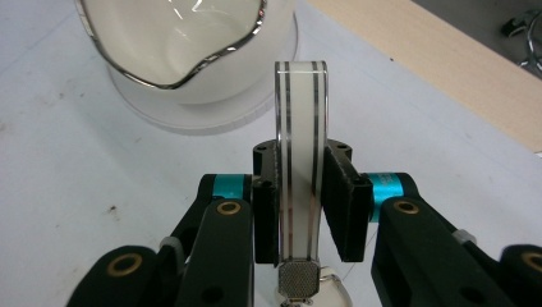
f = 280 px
Operator: How far away does the metal clasp at (297, 282) sit from the point where this was shot? [mm] Leave out the unit.
Robot: 86
Operator: Estimate depth: the spot at (482, 110). [mm] Leave out the unit.
Robot: 242
Operator: Let me know the depth of the spot at (358, 205). [mm] Leave out the unit.
Robot: 71
